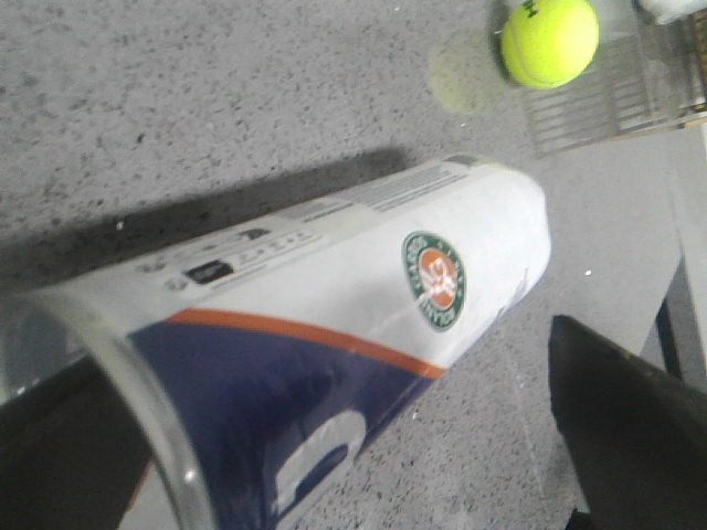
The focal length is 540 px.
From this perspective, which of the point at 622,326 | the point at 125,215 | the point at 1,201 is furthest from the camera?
the point at 622,326

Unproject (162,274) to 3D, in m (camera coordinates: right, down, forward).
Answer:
(-0.039, 0.007, 0.110)

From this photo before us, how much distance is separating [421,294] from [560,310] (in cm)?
31.6

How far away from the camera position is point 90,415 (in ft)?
0.251

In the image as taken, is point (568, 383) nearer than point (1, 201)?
Yes

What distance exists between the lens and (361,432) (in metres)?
0.124

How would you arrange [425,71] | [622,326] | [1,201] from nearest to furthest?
[1,201] → [425,71] → [622,326]

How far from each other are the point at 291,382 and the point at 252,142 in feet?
0.394

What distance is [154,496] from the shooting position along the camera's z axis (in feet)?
0.420

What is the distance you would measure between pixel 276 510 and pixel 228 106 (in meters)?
0.142

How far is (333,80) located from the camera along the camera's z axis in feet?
0.807

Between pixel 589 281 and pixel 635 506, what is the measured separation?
0.448 metres

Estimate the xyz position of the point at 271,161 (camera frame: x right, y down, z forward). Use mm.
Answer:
(-32, -31, 211)

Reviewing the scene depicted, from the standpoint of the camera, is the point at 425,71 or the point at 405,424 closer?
the point at 405,424

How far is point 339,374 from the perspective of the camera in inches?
4.59

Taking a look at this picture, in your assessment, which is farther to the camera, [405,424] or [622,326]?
[622,326]

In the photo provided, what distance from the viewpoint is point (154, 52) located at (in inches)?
6.99

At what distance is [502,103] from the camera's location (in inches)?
15.33

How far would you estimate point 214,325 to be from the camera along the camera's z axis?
0.103 m

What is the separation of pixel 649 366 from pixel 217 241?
93 millimetres

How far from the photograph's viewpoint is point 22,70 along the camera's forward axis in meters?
0.146

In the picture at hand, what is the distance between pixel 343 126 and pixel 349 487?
15.5 centimetres

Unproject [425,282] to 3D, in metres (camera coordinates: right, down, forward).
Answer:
(0.020, 0.012, 0.151)
